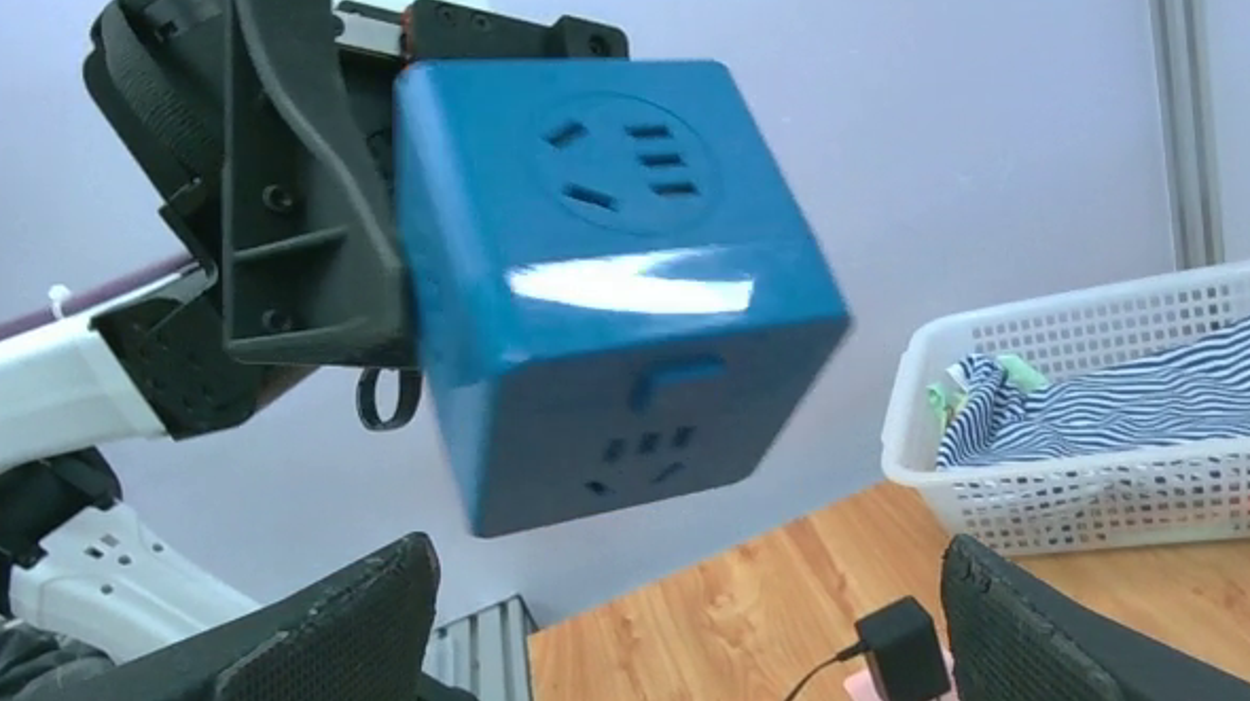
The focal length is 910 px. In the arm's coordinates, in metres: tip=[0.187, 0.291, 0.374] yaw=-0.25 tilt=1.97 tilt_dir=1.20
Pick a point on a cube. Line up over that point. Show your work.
Cube: at (617, 274)
Where the gripper would land: (686, 557)
Gap right in the image ≈ 0.004 m
Gap up in the image ≈ 0.005 m
Image right, in the arm's axes = (cos(yaw), sin(yaw)) = (cos(-0.25), sin(-0.25)) = (0.969, -0.247)
Image up, in the arm's axes = (-sin(yaw), cos(yaw)) = (0.247, 0.969)
Move = gap right * image right + gap up * image up = 0.004 * (0.969, -0.247) + 0.005 * (0.247, 0.969) = (0.005, 0.004) m
New position = tip + move = (0.187, 0.291) + (0.005, 0.004) = (0.192, 0.295) m
Distance to move = sqrt(0.005^2 + 0.004^2) = 0.006 m
Lined up already (within 0.02 m)? 0.006 < 0.02, so yes
